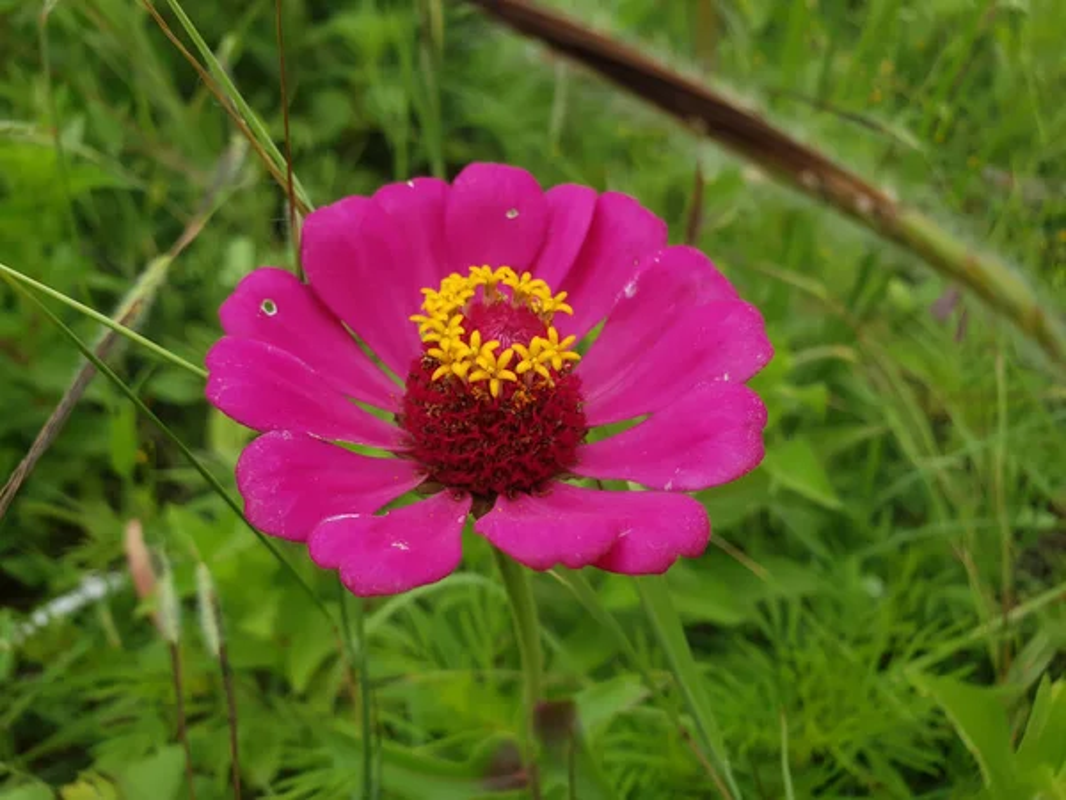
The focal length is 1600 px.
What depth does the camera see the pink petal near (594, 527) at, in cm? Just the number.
15.3
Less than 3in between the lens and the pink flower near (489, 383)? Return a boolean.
False
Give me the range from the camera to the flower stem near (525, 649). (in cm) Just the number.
17.8
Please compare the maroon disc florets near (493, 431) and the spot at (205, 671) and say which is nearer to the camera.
maroon disc florets near (493, 431)
